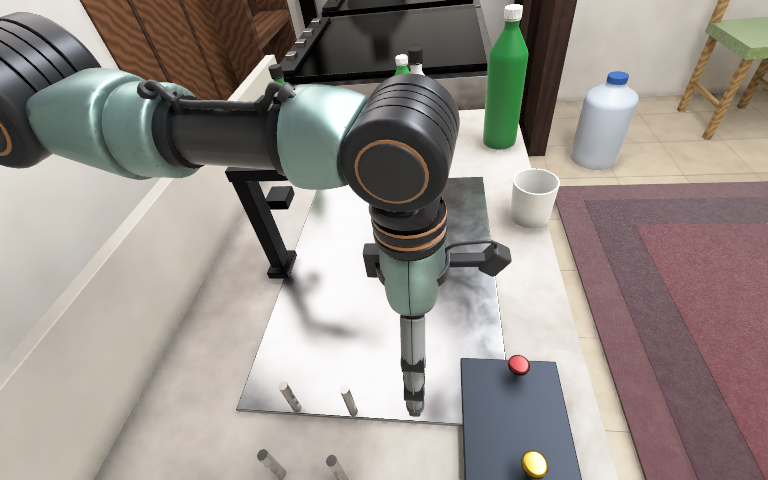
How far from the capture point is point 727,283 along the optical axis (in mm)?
1595

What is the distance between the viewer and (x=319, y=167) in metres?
0.245

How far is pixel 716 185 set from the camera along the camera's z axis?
202.8 cm

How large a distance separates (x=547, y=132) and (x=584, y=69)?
802 millimetres

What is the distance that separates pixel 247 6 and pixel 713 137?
2.719 metres

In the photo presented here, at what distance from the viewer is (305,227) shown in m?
0.811

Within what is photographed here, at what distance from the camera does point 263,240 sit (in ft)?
2.184

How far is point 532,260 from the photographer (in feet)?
2.254

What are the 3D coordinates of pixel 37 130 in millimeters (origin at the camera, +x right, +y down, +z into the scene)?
(-252, -80, 282)

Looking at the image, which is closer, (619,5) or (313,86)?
(313,86)

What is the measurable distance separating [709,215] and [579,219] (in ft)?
1.950

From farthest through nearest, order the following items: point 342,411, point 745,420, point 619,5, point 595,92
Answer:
point 619,5, point 595,92, point 745,420, point 342,411

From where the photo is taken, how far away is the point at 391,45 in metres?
1.316

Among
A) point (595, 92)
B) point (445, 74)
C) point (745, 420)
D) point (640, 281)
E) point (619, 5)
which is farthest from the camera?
point (619, 5)

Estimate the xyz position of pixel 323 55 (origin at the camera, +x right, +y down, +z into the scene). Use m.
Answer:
(-0.206, -0.628, 1.319)

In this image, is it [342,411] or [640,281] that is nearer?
[342,411]

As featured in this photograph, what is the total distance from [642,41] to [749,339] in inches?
80.52

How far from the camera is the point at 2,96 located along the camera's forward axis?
0.873 feet

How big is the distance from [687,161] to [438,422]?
249.9 centimetres

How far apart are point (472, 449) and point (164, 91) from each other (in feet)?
1.588

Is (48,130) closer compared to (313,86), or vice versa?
(313,86)

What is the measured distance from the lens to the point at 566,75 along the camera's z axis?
2.746m

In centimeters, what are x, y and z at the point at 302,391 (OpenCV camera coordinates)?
(-11.7, 21.7, 55.5)
